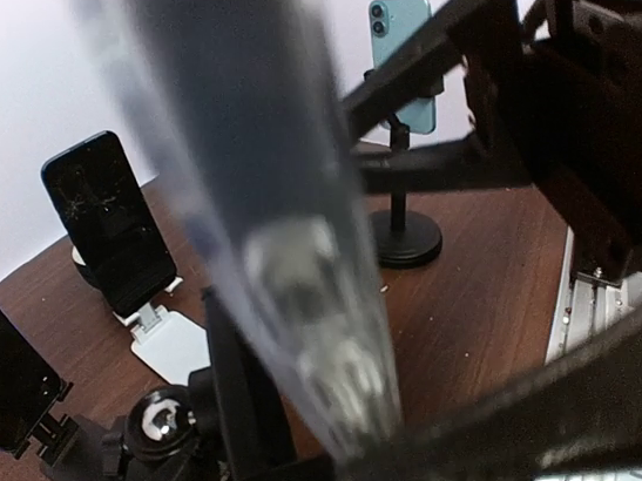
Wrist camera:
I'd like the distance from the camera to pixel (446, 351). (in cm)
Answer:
~34.5 centimetres
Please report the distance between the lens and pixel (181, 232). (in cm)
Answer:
~55.0 centimetres
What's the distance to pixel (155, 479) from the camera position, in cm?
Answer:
~6.7 centimetres
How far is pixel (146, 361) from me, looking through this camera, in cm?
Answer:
~35.2 centimetres
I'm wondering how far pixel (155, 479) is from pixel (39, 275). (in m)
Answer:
~0.582 metres
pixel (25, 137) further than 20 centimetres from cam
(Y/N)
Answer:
Y
